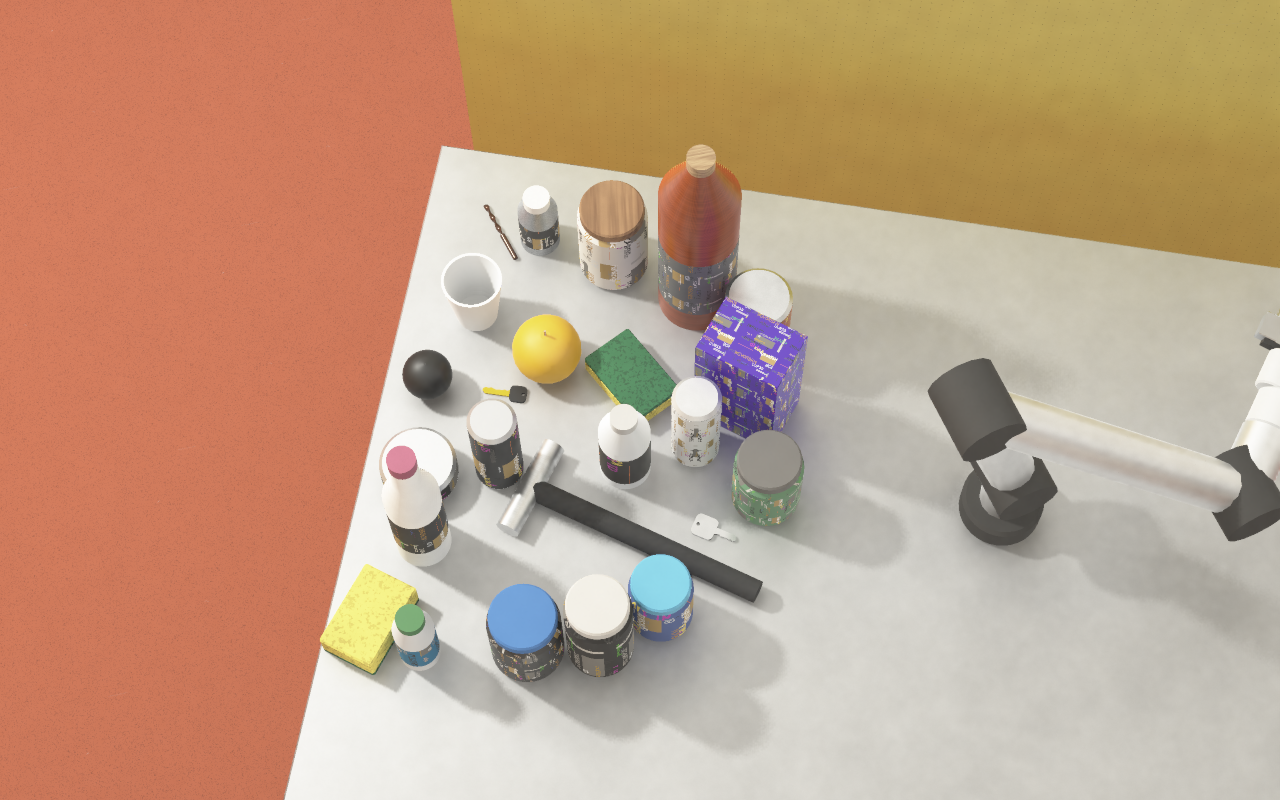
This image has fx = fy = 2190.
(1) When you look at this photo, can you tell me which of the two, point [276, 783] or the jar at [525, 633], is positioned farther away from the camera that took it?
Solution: point [276, 783]
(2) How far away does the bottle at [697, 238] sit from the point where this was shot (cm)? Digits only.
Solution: 228
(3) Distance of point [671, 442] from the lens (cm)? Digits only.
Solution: 240
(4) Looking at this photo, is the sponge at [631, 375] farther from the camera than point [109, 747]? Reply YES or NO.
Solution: NO
